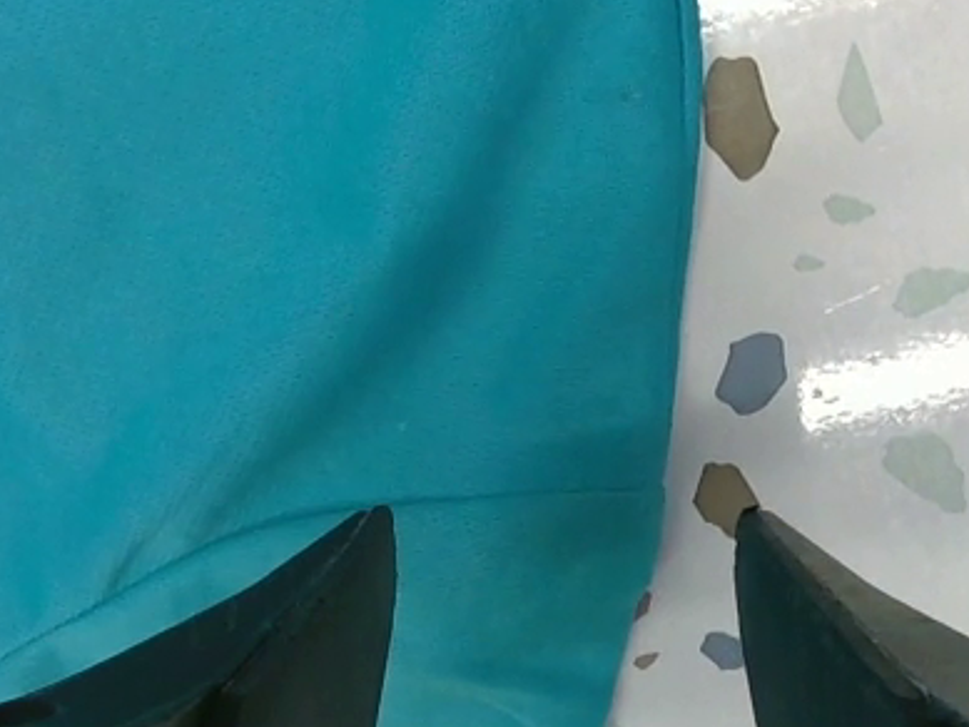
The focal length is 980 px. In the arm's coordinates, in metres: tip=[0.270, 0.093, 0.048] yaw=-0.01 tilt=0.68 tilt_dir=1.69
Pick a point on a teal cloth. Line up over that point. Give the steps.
Teal cloth: at (222, 155)
Spot straight below the gripper: (586, 472)
Error right in the picture ≈ -0.066 m
Error up in the picture ≈ 0.059 m
Picture right, in the arm's axes = (cos(yaw), sin(yaw)) = (cos(-0.01), sin(-0.01)) = (1.000, -0.010)
Picture up, in the arm's axes = (-sin(yaw), cos(yaw)) = (0.010, 1.000)
Move = error right · picture right + error up · picture up = -0.066 · (1.000, -0.010) + 0.059 · (0.010, 1.000) = (-0.065, 0.060) m
New position = tip + move = (0.270, 0.093) + (-0.065, 0.060) = (0.205, 0.153) m
Length of the move = √((-0.065)² + 0.060²) = 0.088 m
Lined up already (within 0.02 m)? 0.088 ≥ 0.02, so no
